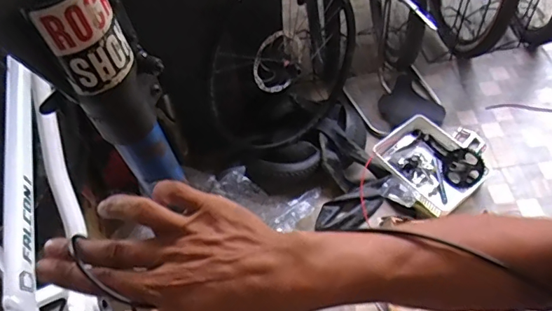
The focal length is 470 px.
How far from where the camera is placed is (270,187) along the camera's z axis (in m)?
1.504

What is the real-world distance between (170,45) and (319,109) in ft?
2.079

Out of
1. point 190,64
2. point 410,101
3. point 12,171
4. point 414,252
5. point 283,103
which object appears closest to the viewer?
point 414,252

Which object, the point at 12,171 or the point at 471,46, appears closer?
the point at 12,171

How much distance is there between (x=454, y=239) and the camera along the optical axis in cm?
36.1

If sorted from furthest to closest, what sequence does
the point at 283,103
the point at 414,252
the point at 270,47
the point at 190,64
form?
1. the point at 283,103
2. the point at 270,47
3. the point at 190,64
4. the point at 414,252

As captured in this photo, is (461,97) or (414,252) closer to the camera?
(414,252)

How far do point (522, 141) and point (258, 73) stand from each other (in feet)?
3.238

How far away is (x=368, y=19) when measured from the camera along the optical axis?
227.0cm

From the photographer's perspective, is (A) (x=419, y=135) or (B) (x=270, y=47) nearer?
(B) (x=270, y=47)

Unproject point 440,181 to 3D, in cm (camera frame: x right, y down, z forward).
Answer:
(56.0, 8.9, 160.5)

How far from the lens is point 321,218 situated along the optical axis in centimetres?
156.3

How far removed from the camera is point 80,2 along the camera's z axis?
271mm

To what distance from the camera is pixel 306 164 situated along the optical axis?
153.6 centimetres

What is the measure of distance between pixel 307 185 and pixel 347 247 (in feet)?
3.954

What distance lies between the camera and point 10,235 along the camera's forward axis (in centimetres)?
47.8

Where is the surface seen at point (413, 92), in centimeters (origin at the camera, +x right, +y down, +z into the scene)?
(52.9, -24.1, 181.7)

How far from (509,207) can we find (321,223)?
0.636 metres

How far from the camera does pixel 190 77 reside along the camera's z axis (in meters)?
1.273

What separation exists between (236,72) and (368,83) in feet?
2.183

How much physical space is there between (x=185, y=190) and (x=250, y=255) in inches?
2.70

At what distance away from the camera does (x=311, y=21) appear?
1.897 m

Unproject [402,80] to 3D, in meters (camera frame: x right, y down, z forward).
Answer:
(0.490, -0.292, 1.832)
